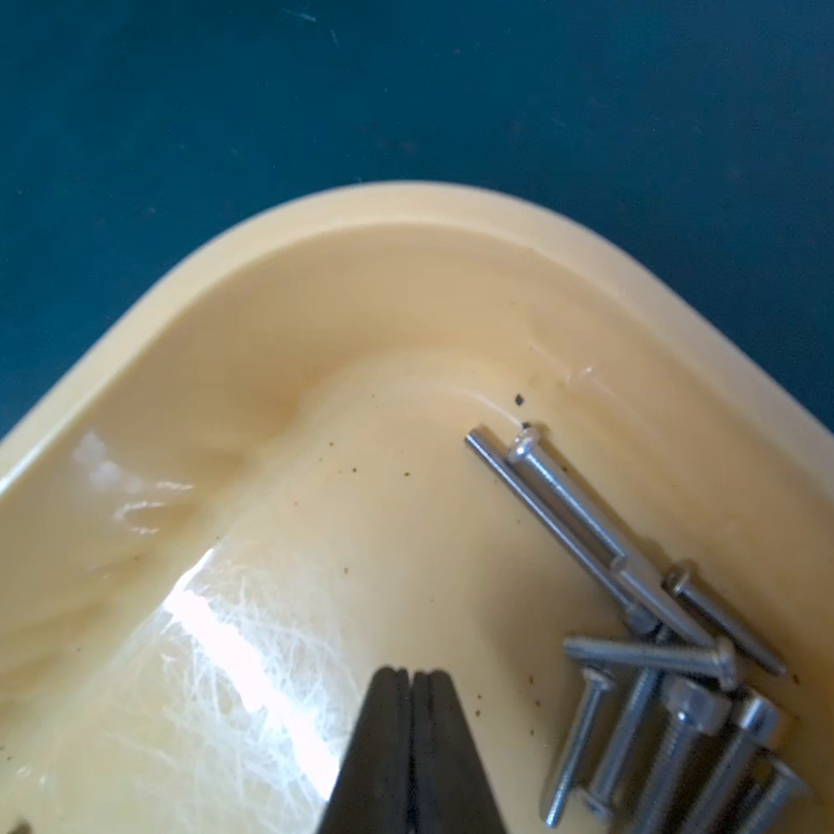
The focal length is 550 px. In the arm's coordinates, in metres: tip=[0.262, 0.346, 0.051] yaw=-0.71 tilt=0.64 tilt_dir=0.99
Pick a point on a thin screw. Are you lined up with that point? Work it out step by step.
Thin screw: at (598, 683)
Spot straight below the gripper: (412, 648)
Offset right in the image ~ 0.041 m
Offset up in the image ~ -0.005 m
Image right, in the arm's axes = (cos(yaw), sin(yaw)) = (cos(-0.71), sin(-0.71)) = (0.758, -0.652)
Image up, in the arm's axes = (-sin(yaw), cos(yaw)) = (0.652, 0.758)
Move = offset right * image right + offset up * image up = 0.041 * (0.758, -0.652) + (-0.005) * (0.652, 0.758) = (0.028, -0.031) m
Target = tip + move = (0.262, 0.346) + (0.028, -0.031) = (0.290, 0.315) m
Distance to move = sqrt(0.028**2 + (-0.031)**2) = 0.042 m
Lined up (within 0.02 m)? 0.042 >= 0.02, so no
